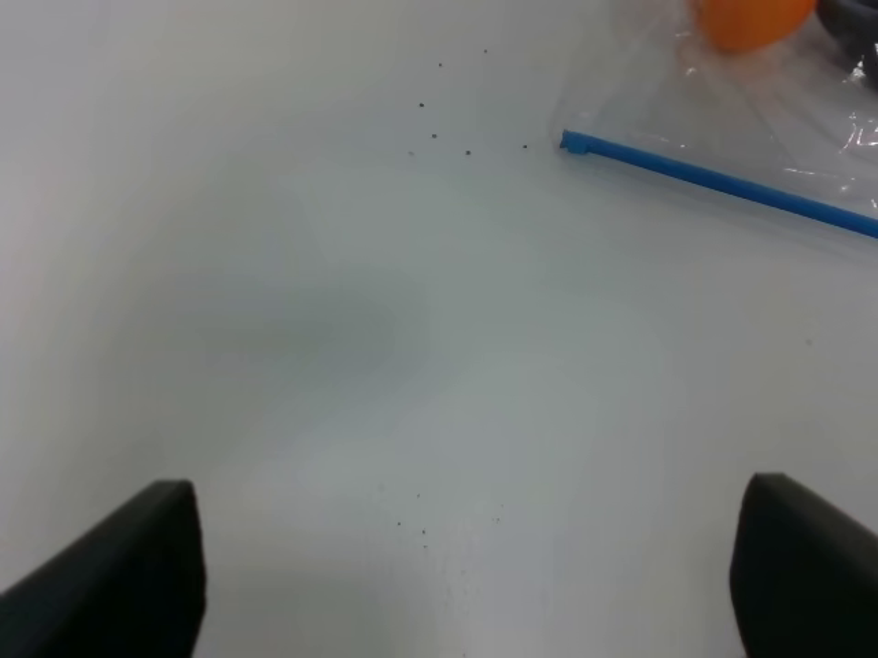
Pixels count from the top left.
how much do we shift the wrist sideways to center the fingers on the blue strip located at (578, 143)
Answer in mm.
Right: 74 mm.
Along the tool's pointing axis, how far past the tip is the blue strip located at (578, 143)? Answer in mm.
378 mm.
